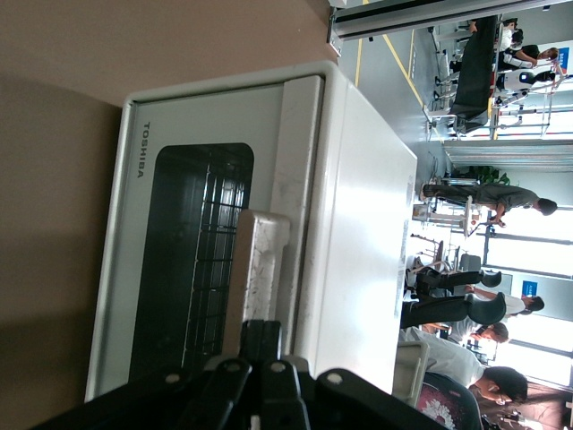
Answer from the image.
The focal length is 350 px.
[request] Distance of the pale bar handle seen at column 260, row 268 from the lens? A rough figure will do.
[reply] That's 16 cm.
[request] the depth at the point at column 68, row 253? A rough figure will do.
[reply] It's 27 cm away.
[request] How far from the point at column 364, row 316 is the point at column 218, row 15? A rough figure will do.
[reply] They're about 35 cm apart.
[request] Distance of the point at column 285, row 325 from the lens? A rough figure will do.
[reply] It's 17 cm away.
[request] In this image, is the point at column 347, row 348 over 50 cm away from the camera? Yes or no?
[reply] No.
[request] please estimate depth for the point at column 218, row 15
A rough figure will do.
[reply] Around 38 cm.
